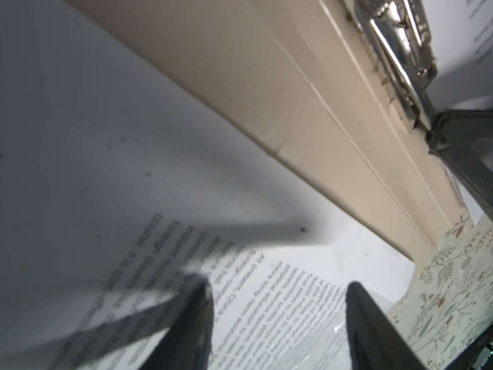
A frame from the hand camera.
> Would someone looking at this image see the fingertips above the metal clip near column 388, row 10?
No.
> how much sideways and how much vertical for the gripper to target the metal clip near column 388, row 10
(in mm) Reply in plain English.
Move 36 millimeters right and 88 millimeters up to align with the metal clip near column 388, row 10.
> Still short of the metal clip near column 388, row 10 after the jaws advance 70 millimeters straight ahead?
No
